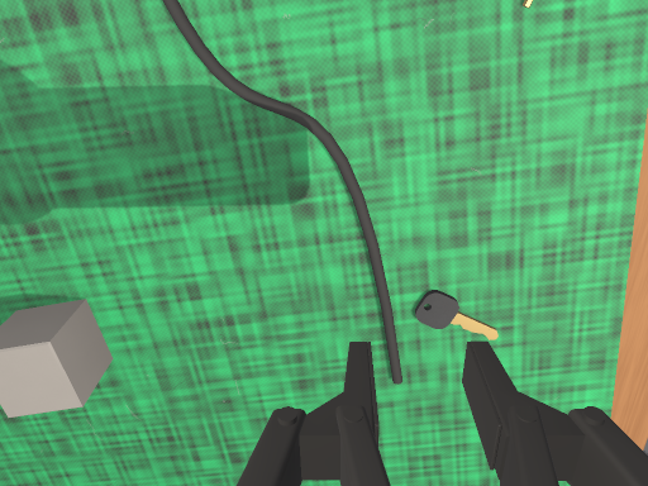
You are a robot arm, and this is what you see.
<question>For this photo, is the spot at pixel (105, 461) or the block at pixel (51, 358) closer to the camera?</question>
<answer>block at pixel (51, 358)</answer>
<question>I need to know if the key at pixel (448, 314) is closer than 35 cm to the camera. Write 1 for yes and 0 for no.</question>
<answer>1</answer>
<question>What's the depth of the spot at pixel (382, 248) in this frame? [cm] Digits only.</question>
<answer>25.0</answer>
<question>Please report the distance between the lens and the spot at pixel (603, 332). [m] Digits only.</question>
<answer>0.269</answer>
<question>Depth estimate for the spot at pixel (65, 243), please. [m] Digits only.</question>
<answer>0.251</answer>
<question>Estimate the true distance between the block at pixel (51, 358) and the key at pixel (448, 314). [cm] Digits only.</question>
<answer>19.4</answer>
